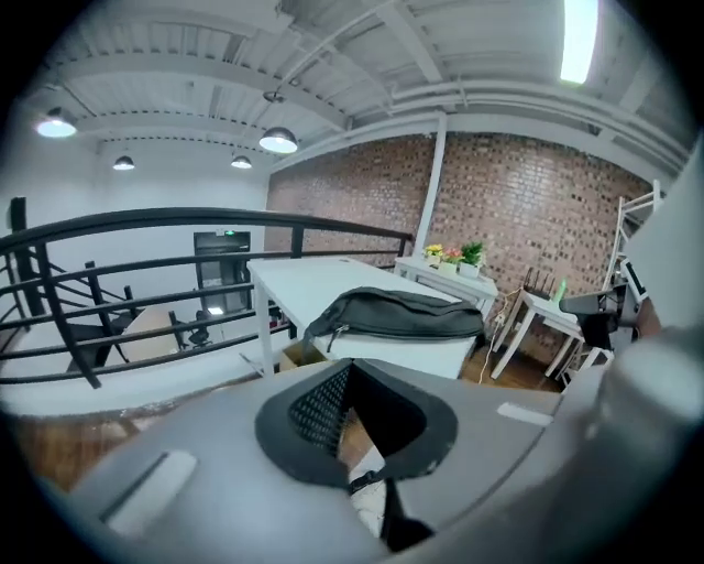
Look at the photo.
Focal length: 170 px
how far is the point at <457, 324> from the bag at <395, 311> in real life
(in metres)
0.164 metres or so.
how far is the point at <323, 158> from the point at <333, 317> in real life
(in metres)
3.810 metres or so.
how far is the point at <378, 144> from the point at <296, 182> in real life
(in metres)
2.549 metres or so.
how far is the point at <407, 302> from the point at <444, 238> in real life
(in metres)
1.793 metres or so.
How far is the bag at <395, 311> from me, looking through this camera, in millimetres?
The camera is 331 millimetres from the bag at <395, 311>.
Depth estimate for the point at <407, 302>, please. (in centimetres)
35.9 centimetres or so.
